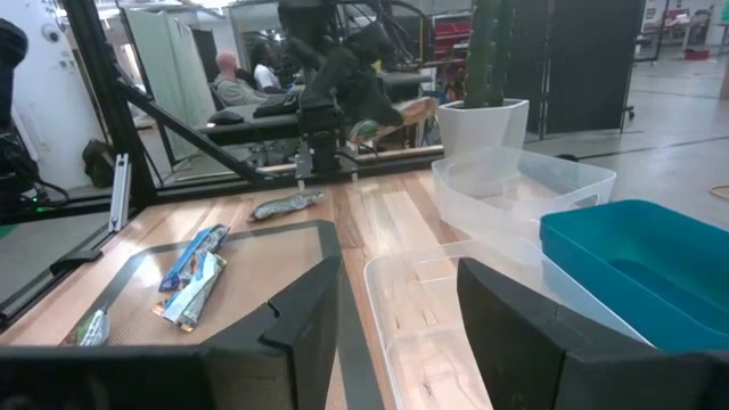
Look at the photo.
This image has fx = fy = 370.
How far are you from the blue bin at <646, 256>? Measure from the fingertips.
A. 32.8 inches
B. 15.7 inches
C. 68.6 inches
B.
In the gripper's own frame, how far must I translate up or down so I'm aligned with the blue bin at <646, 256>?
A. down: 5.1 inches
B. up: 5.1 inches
A.
